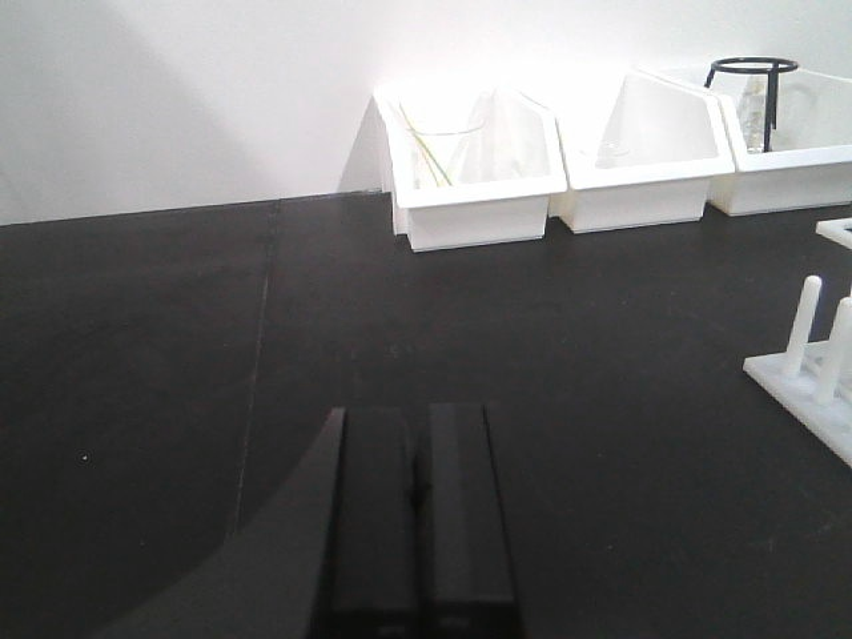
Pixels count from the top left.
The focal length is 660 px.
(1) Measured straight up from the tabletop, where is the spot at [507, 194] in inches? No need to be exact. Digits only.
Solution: 2
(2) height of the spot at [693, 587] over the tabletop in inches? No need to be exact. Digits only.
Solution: 0
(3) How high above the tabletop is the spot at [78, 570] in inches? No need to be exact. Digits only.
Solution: 0
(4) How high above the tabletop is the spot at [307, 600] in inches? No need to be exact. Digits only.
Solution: 8
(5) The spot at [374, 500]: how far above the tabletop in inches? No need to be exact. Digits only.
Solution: 7
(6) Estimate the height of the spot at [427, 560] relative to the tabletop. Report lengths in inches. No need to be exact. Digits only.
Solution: 7
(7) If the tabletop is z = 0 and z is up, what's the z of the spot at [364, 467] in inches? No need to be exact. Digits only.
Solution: 7
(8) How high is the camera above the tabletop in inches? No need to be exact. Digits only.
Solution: 10
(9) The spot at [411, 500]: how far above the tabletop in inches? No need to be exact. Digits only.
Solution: 7
